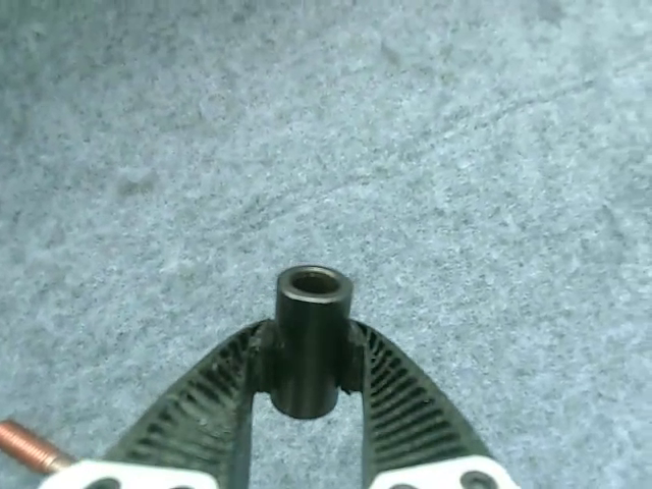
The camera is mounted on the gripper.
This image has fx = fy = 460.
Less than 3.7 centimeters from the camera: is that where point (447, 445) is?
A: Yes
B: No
B
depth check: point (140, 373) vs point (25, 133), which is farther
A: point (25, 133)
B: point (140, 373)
A
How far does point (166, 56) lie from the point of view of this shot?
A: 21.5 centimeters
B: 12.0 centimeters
A
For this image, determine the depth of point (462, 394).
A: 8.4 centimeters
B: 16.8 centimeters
B
